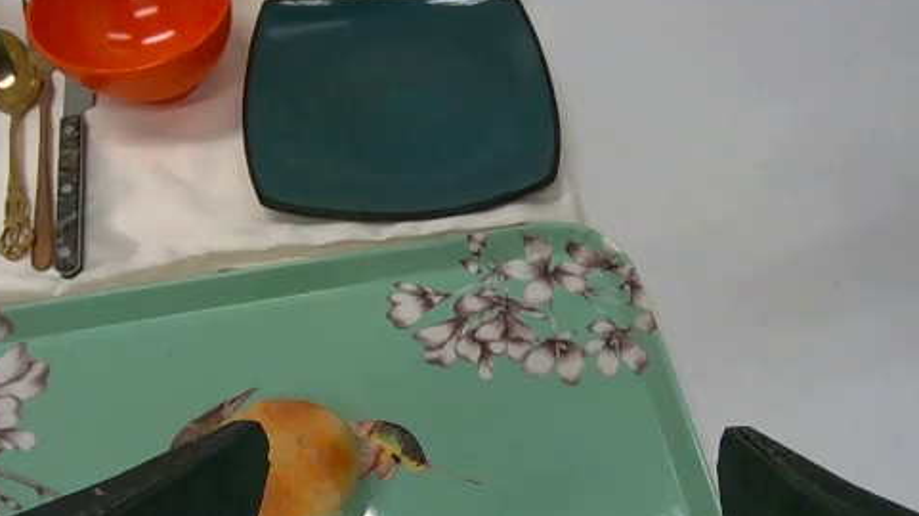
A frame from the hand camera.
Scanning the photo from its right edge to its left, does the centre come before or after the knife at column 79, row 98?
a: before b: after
a
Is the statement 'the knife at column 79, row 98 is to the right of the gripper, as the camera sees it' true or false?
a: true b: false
b
